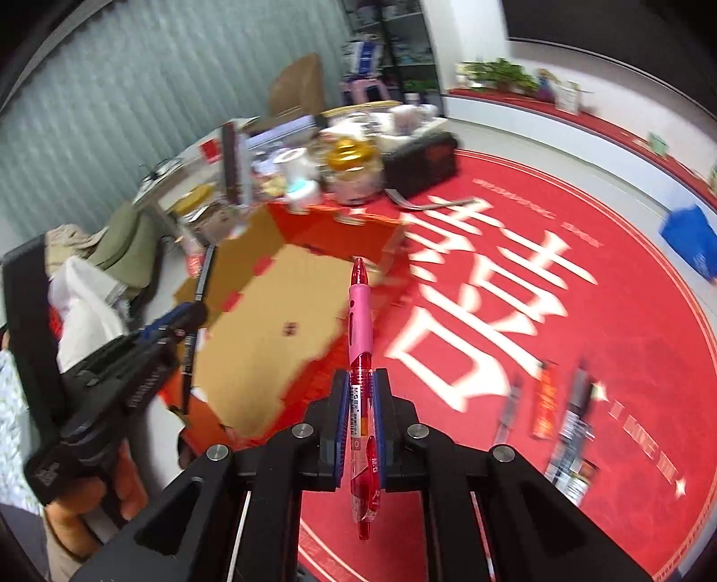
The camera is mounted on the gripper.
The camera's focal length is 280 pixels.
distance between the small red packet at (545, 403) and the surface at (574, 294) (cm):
15.1
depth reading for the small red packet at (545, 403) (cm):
20.2
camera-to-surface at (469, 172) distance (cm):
46.7
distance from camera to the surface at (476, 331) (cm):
27.7
